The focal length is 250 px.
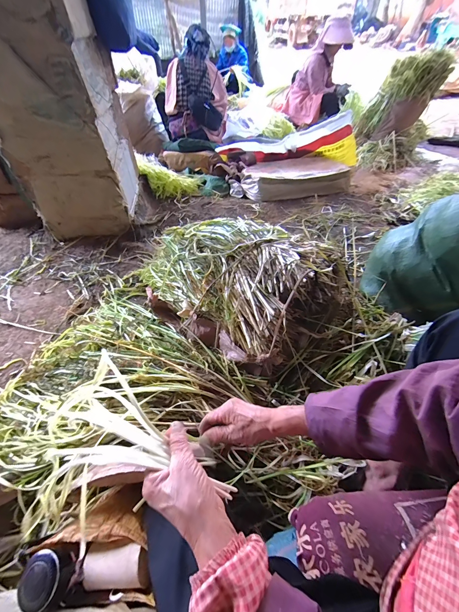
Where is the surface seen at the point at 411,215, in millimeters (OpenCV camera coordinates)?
(1010, -499, 1406)

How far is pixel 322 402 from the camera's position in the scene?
1.263ft

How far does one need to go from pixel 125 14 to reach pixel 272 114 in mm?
1374

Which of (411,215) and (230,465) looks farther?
(411,215)

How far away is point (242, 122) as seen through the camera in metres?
2.050

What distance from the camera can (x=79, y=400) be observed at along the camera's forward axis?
0.607m

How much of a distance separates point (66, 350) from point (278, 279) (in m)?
0.662

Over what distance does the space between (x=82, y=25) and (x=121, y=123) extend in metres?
0.363

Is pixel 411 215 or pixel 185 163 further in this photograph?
pixel 185 163

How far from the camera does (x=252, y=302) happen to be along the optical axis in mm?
696

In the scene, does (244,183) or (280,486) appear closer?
(280,486)

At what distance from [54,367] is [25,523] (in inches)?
14.21

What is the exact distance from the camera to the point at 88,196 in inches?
42.35

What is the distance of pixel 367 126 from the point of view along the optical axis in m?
2.096

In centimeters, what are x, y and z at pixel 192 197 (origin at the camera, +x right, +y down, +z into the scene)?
(-23.1, -67.0, 156.5)

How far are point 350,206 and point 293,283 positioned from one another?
1.098 m

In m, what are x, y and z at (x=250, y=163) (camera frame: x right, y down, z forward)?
(0.136, -0.923, 1.639)

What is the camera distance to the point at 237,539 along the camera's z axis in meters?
0.262

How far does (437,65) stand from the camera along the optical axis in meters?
1.724

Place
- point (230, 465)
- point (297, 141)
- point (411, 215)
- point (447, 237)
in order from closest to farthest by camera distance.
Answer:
1. point (230, 465)
2. point (447, 237)
3. point (411, 215)
4. point (297, 141)

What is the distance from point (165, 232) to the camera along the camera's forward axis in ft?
3.298

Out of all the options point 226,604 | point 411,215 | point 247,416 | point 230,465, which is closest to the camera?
point 226,604

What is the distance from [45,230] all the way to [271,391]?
1.216m
